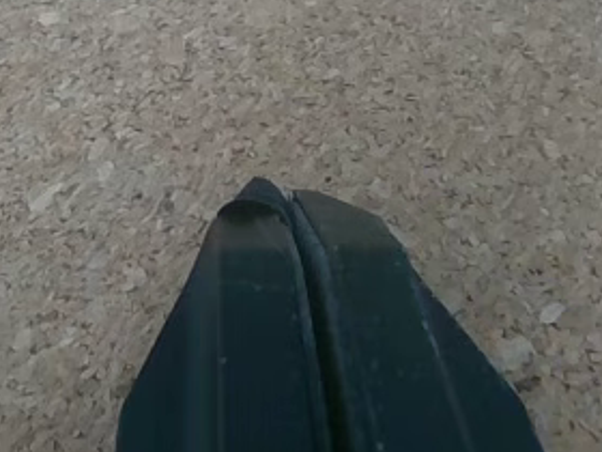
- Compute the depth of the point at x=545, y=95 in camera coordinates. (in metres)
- Close to 0.122 m.
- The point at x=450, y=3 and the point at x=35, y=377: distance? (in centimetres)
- It comes to 8.3 cm.
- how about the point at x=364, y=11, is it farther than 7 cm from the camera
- yes
